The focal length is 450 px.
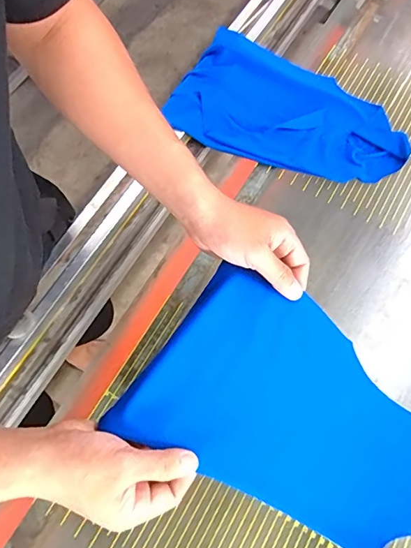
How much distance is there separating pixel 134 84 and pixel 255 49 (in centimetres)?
34.7

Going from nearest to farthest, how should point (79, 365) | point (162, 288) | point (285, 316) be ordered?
point (285, 316) < point (162, 288) < point (79, 365)

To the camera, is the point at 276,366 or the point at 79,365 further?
the point at 79,365

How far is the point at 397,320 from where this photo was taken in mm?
580

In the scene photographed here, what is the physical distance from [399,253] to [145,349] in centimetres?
36.4

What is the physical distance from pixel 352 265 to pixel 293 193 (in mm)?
133

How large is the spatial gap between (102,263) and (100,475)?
12.15 inches

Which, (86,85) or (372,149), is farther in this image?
(372,149)

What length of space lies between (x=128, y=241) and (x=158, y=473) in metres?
0.331

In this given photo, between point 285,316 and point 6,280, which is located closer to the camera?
point 6,280

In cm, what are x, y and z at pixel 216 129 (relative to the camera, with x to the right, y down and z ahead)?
(1.7, -22.0, 66.1)

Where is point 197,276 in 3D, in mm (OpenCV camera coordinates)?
(-11, 2, 613)

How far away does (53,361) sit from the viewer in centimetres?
58.2

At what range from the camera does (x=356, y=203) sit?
2.055 ft

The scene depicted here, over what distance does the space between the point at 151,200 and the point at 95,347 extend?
755 millimetres

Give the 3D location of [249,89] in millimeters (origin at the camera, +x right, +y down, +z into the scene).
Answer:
(68, -284, 664)

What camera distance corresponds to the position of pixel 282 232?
1.431 feet

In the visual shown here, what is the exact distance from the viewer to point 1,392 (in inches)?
22.00

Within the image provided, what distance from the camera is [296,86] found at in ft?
2.210

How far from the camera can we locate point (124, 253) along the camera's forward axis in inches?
24.45

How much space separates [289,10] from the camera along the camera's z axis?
71.3cm

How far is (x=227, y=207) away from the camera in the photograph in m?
0.423

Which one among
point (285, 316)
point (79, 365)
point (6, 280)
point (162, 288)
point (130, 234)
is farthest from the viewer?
point (79, 365)
